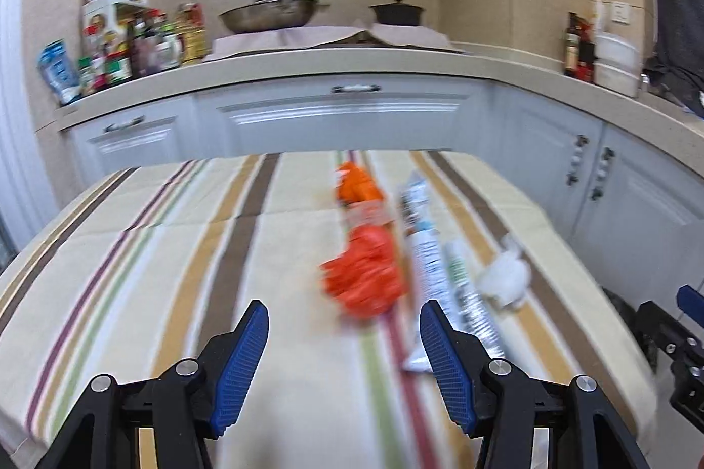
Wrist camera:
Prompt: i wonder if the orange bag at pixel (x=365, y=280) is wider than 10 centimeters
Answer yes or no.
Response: No.

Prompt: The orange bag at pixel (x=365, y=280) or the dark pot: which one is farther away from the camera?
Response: the dark pot

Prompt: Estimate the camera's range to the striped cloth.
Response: Roughly 14.3 centimeters from the viewpoint.

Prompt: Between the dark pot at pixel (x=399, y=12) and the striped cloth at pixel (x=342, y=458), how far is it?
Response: That's roughly 110.3 centimeters.

